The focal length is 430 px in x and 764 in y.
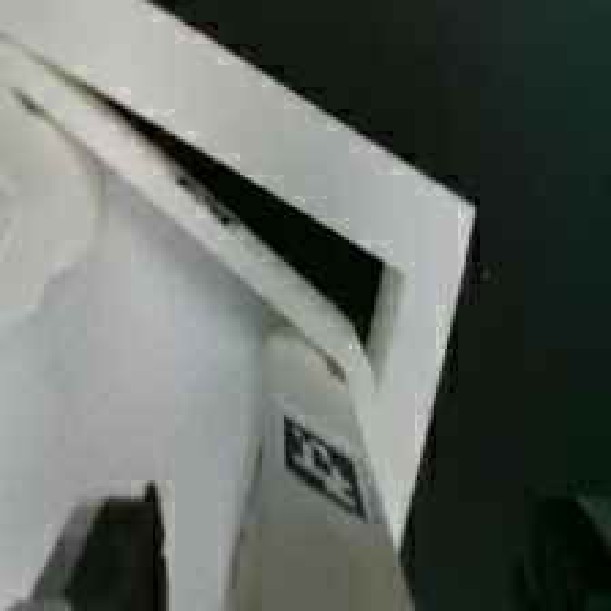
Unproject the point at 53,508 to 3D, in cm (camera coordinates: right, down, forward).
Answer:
(-10.7, 4.9, 18.1)

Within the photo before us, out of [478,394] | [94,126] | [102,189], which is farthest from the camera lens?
[478,394]

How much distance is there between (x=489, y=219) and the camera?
7.18 inches

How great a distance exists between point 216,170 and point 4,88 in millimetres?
71

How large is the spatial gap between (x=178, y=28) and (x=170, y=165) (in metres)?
0.03

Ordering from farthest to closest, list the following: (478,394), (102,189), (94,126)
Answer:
(478,394) → (102,189) → (94,126)

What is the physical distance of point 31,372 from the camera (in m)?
0.17

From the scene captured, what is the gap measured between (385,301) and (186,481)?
94mm

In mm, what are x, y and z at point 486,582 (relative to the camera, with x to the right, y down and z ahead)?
(82, 73, 200)

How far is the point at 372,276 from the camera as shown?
18.1 cm

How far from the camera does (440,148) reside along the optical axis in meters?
0.18

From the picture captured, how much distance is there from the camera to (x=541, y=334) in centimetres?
18.9

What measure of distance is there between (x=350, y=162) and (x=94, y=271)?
10.5cm

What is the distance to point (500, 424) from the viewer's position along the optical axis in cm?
19.2

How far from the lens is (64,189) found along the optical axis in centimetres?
13.8

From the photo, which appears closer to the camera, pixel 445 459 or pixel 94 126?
pixel 94 126

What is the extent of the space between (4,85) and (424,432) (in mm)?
158

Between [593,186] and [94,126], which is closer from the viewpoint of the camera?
[94,126]

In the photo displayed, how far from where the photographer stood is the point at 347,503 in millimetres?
97

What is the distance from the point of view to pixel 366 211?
150mm

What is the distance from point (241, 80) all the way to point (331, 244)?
0.06 m

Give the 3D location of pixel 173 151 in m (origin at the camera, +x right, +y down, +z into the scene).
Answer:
(-0.054, -0.033, 0.171)

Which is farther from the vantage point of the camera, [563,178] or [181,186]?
[563,178]
